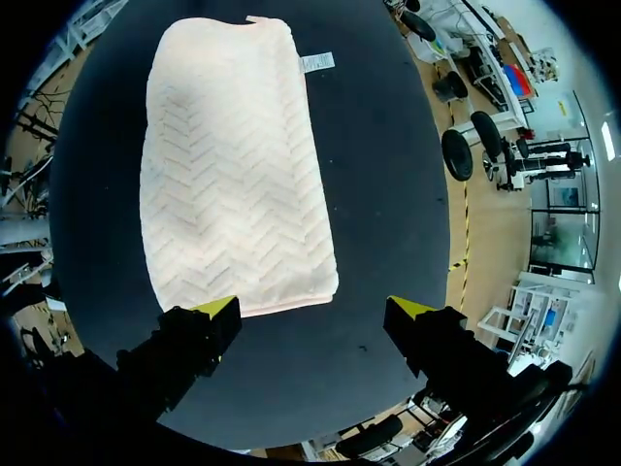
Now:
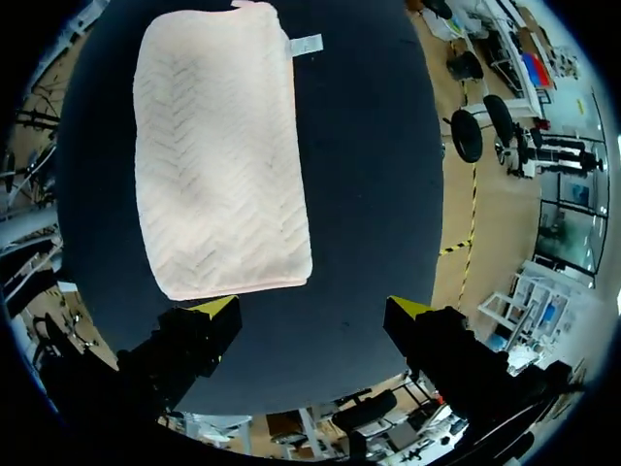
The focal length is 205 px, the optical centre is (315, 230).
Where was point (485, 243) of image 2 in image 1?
[480, 260]
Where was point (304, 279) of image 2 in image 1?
[330, 295]
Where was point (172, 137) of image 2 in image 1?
[183, 143]
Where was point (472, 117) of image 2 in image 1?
[461, 136]
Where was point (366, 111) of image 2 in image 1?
[376, 128]
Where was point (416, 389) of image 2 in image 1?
[421, 412]
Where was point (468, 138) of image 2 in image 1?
[459, 156]
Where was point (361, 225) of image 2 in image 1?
[377, 241]
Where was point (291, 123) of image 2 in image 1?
[308, 137]
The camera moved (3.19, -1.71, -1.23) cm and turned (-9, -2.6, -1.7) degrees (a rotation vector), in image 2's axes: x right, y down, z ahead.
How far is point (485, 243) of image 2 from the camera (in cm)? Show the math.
Match in image 1: (480, 260)
Lens distortion: too large to triangulate
Depth by eye ≈ 146.8 cm
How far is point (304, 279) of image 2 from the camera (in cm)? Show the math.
Match in image 1: (330, 295)
Lens distortion: small
Corrected for the turn = (330, 295) rotated by (9, 2.6, 1.7) degrees = (337, 262)
Disparity in x = 337 − 304 = 33 px
Pixels from centre = 337 − 315 = 22 px
Depth = (focal length × move right − pixels from centre × move ahead) ÷ disparity = (205 × 3.19 − 22 × (-1.23)) ÷ 33 = (653.95 − (-27.06)) ÷ 33 = 681.01 ÷ 33 = 20.6 cm
